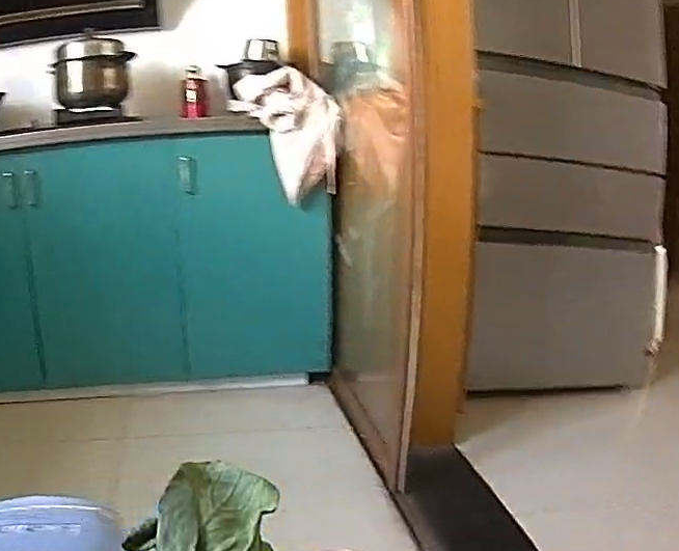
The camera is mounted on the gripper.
- Could you work out the distance between pixel column 651, row 457 and pixel column 295, row 447? Use feet.
- 3.2 ft
- am i right that pixel column 651, row 457 is further from camera than pixel column 569, row 346
Return a boolean.
- false
- Which of these is closer to the viewer: pixel column 221, row 293 or pixel column 675, row 550?
- pixel column 675, row 550
- Any idea how far pixel column 630, row 474 is from pixel column 221, row 293? Use feet.
- 3.9 ft
- Is pixel column 295, row 447 less than 3.8 ft from the camera? Return a boolean.
- false
- I'd like the distance from the camera to pixel column 357, row 383. Use feet.
- 5.3 ft
